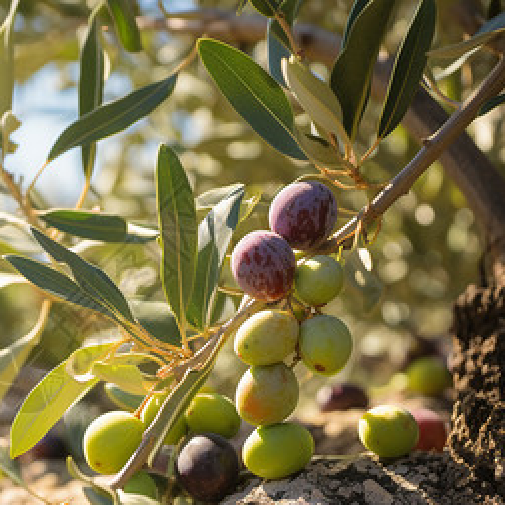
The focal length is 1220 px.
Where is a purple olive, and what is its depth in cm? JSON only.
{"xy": [304, 214], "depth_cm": 35.8}
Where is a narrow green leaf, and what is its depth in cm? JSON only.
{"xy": [176, 230], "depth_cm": 36.2}
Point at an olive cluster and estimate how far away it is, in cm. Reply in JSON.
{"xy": [286, 324], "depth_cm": 35.2}
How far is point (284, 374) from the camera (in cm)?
36.2
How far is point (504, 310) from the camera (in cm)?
39.3
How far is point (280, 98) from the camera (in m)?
0.377
